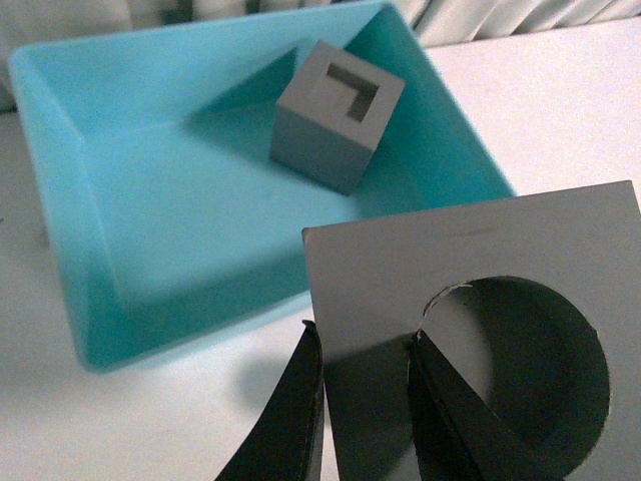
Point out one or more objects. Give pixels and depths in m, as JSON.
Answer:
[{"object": "raised gray cube", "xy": [452, 250], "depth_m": 0.097}, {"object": "tilted round-recess cube", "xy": [482, 250], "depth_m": 0.098}]

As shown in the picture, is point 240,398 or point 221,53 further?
point 221,53

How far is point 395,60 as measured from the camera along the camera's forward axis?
0.381m

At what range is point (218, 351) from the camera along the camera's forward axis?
31.8 centimetres

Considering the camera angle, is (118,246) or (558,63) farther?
(558,63)

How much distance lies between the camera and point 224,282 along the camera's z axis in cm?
33.5

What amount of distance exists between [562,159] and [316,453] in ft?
1.705

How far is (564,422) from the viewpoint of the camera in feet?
0.340

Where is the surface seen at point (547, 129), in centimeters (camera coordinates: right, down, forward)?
(28.6, -14.7, 49.8)

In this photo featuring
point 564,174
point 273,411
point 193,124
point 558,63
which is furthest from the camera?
point 558,63

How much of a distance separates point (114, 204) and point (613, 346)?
0.353 m

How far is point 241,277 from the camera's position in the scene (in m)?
0.340

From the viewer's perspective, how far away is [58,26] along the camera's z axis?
29.0cm

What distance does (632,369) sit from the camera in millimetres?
96

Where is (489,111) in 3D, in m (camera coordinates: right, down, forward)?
(0.208, -0.165, 0.489)

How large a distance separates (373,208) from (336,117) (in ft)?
0.336

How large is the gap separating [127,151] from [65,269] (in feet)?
0.558

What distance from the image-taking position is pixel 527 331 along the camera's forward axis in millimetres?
110
